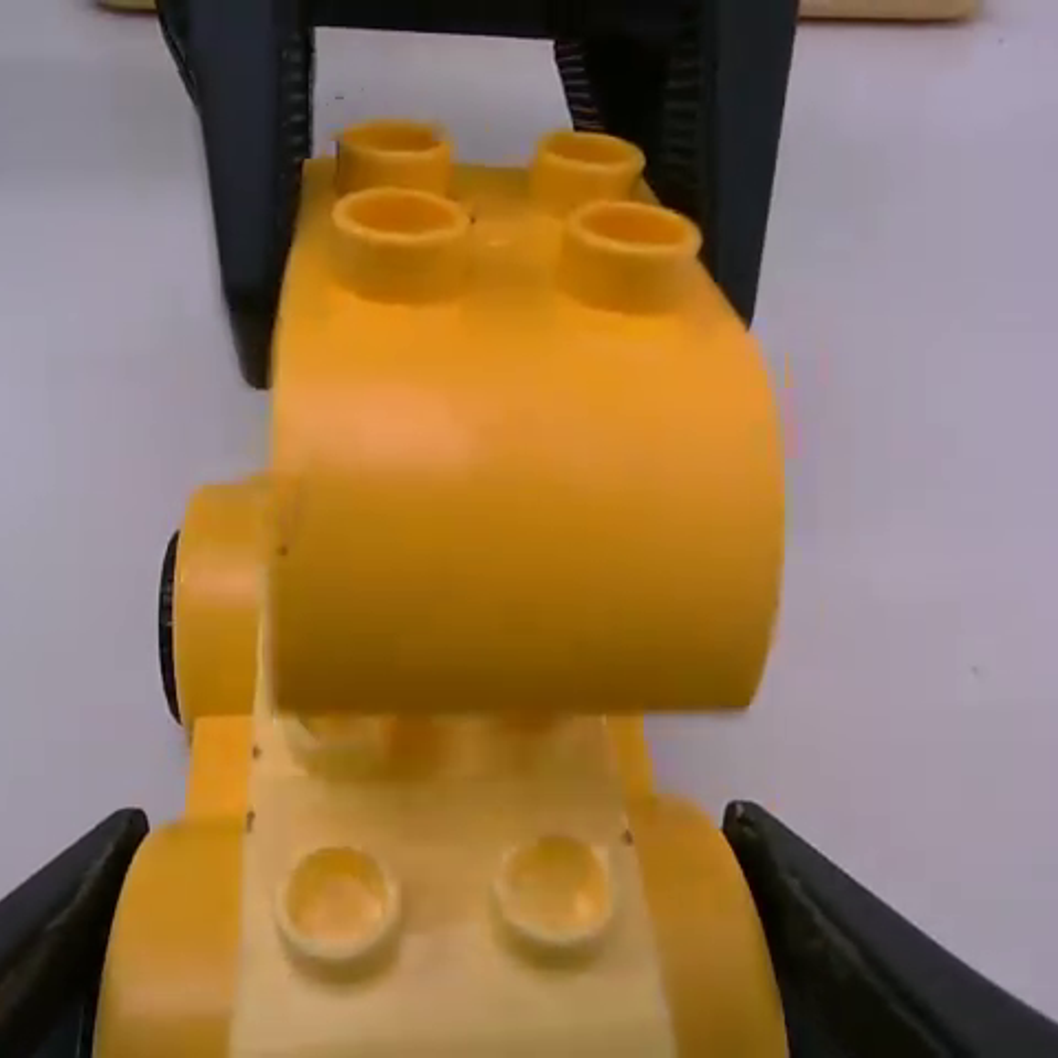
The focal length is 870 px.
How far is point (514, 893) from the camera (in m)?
0.069
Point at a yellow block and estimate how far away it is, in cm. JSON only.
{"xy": [527, 519], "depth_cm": 5.3}
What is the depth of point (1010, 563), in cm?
14.6
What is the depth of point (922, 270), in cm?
21.3
